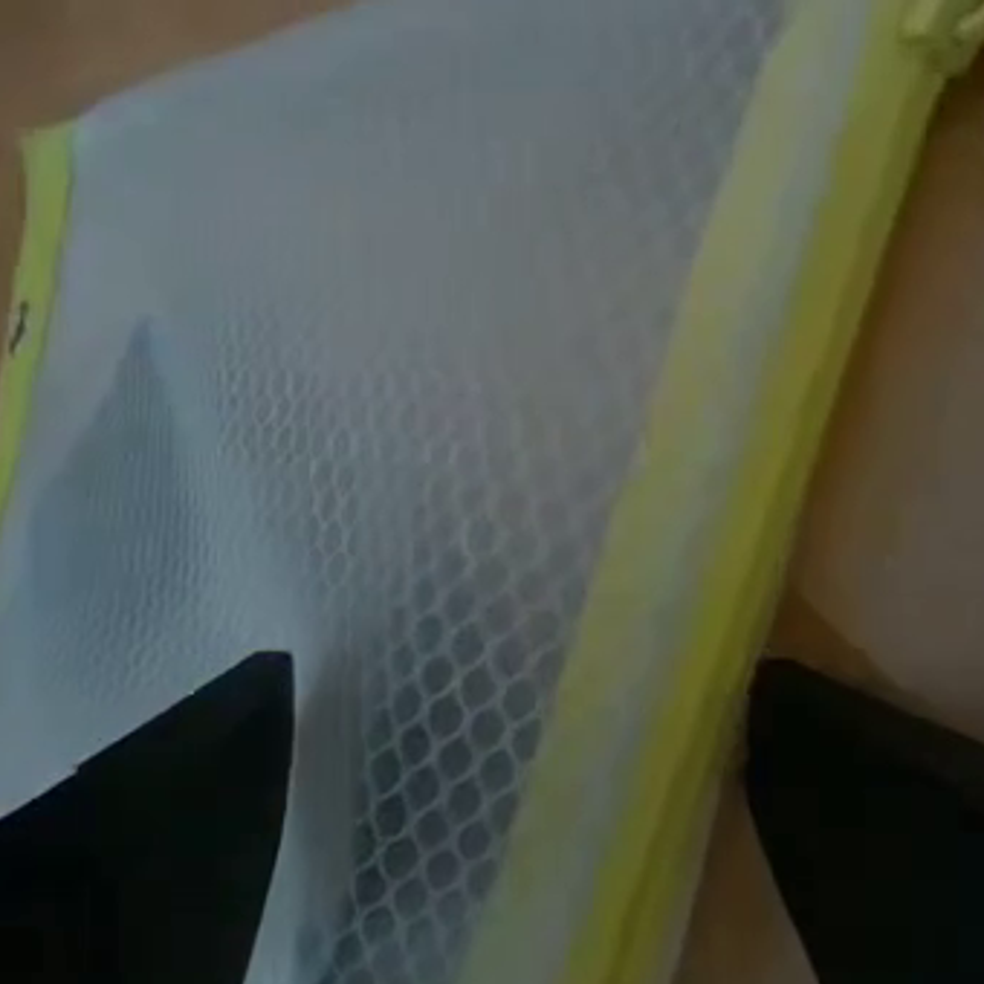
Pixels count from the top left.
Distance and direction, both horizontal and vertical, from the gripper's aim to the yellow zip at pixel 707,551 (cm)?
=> right: 2.1 and up: 2.0
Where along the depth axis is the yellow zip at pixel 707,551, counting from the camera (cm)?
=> 9.9
